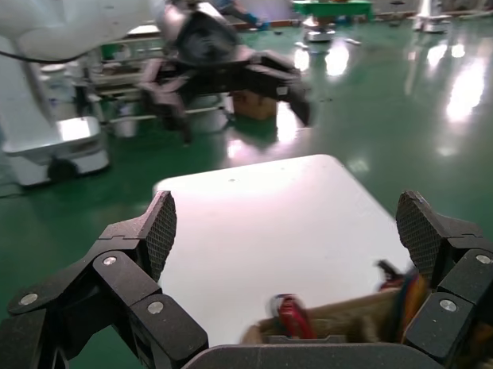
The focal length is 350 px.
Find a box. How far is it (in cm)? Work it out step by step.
Location: (254, 106)
Edge pixels: (233, 100), (276, 111)
Span in pixels = sqrt((276 - 233)^2 + (111 - 100)^2) = 44 px
Real span ≈ 37.9 cm
Distance = focal length * real span / span in pixels = 350 * 37.9 / 44 = 301.5 cm
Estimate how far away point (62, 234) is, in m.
1.791
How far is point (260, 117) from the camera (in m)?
2.912
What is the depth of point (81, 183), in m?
2.175
